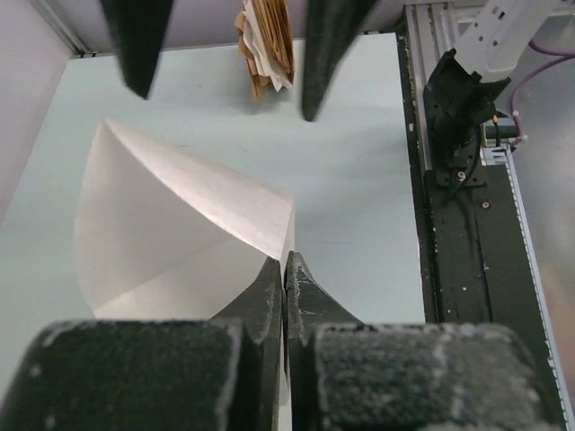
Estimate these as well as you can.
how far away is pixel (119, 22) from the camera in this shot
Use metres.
0.148
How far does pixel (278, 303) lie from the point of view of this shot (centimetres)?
9.3
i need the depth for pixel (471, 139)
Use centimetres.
53.0
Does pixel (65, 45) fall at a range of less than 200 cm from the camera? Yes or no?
yes
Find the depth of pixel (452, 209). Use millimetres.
510
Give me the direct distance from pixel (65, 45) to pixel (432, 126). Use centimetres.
81.1
